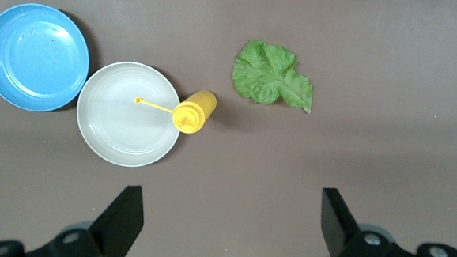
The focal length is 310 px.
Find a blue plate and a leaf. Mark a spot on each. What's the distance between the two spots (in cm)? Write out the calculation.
Blue plate: pixel (44, 58), depth ≈ 57.2 cm
Leaf: pixel (264, 74), depth ≈ 56.3 cm
Offset across the image ≈ 41.6 cm
Depth offset = 57.2 - 56.3 = 0.9 cm
Distance = √(offset across the image² + depth offset²) = √(41.6² + 0.9²) = 41.6 cm
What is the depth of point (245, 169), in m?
0.597
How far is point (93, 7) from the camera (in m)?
0.571
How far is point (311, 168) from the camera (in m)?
0.594
